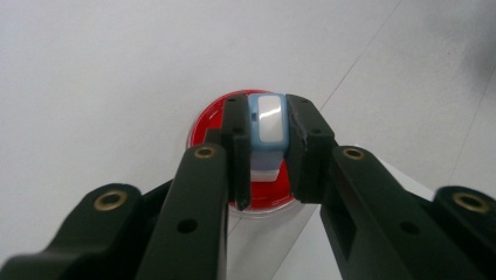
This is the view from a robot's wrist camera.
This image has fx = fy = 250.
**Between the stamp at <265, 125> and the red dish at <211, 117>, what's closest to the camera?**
the stamp

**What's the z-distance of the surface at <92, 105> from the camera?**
16.9 cm

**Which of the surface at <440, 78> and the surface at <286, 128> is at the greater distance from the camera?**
the surface at <440, 78>

